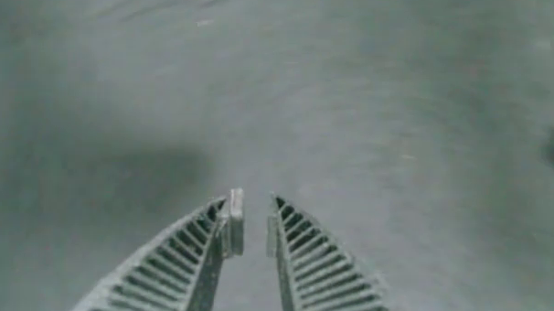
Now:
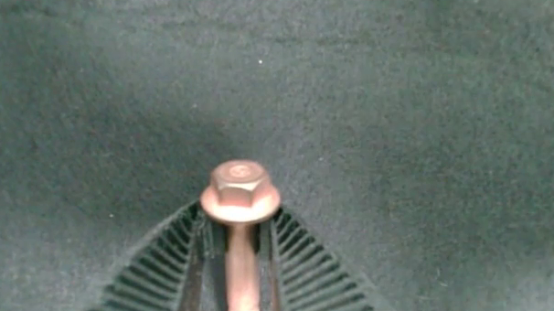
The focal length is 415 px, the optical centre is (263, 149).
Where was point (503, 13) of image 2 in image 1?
out of view
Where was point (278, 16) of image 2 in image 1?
out of view
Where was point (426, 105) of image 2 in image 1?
[346, 18]
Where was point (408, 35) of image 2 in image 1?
out of view
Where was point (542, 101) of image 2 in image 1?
out of view
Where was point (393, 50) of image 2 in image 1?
out of view
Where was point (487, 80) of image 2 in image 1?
out of view
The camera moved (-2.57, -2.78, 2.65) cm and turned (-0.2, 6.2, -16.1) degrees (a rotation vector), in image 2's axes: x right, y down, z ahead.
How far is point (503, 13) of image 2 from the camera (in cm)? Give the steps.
In image 1: out of view, so can't triangulate
Estimated depth: about 13.5 cm
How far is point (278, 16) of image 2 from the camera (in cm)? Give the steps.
In image 1: out of view, so can't triangulate
Estimated depth: about 13.4 cm
